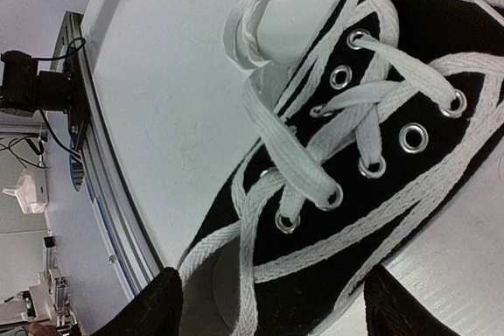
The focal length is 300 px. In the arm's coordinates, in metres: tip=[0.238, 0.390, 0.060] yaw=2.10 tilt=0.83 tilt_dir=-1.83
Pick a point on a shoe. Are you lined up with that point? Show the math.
Shoe: pixel (424, 71)
Spot straight below the gripper: (280, 280)
Gap right in the picture ≈ 0.046 m
Gap up in the picture ≈ 0.066 m
Picture right, in the arm's axes = (cos(yaw), sin(yaw)) = (cos(2.10), sin(2.10)) = (-0.505, 0.863)
Picture up, in the arm's axes = (-sin(yaw), cos(yaw)) = (-0.863, -0.505)
Move = gap right * picture right + gap up * picture up = 0.046 * (-0.505, 0.863) + 0.066 * (-0.863, -0.505) = (-0.080, 0.006) m
New position = tip + move = (0.238, 0.390) + (-0.080, 0.006) = (0.158, 0.396) m
Distance to move = sqrt((-0.080)^2 + 0.006^2) = 0.080 m
Lined up (within 0.02 m)? 0.080 >= 0.02, so no
